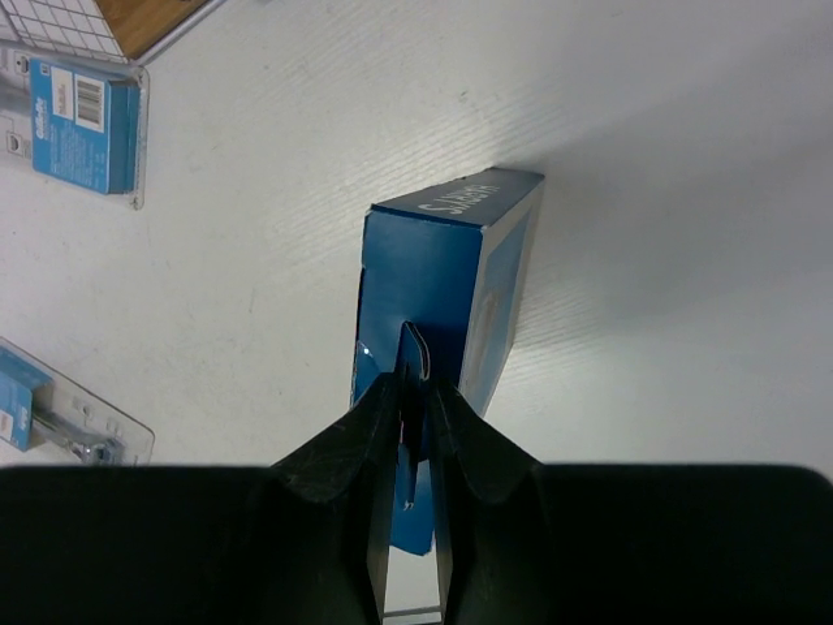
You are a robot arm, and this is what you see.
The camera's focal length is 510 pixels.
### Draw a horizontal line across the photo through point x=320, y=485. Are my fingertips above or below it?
above

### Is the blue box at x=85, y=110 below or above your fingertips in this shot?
above

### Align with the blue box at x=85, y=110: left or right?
left

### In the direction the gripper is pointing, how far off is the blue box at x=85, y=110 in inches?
9.9 in

